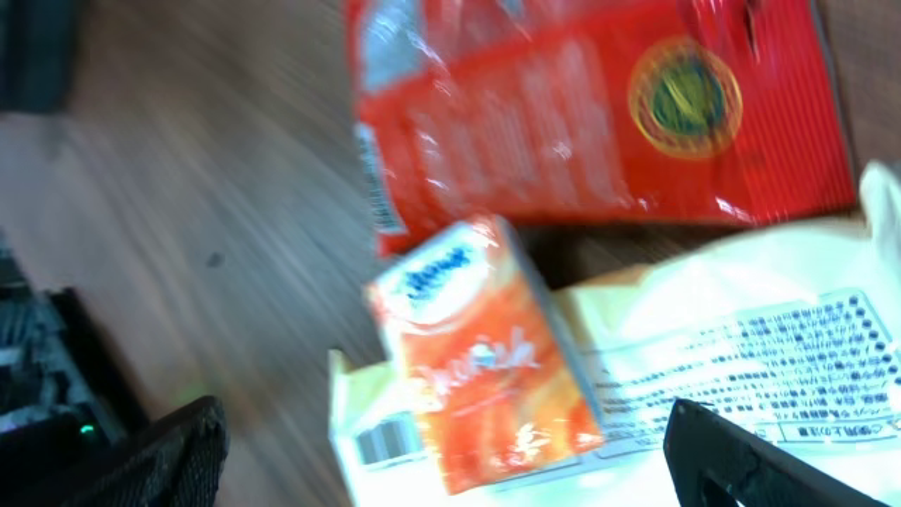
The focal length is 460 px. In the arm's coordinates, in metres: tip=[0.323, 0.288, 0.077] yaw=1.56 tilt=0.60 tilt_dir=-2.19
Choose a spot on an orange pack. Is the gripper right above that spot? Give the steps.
Orange pack: at (473, 331)
Going straight down, the gripper lands at: (513, 364)
Offset right in the picture: about -0.012 m
Offset up in the picture: about 0.008 m
Picture right, in the arm's axes = (cos(yaw), sin(yaw)) = (cos(1.56), sin(1.56)) = (0.011, 1.000)
Picture up, in the arm's axes = (-sin(yaw), cos(yaw)) = (-1.000, 0.011)
Move = offset right * picture right + offset up * picture up = -0.012 * (0.011, 1.000) + 0.008 * (-1.000, 0.011) = (-0.008, -0.012) m
New position = tip + move = (0.323, 0.288) + (-0.008, -0.012) = (0.315, 0.276) m
Length of the move = sqrt((-0.008)^2 + (-0.012)^2) = 0.014 m
Lined up (within 0.02 m)? 0.014 < 0.02, so yes
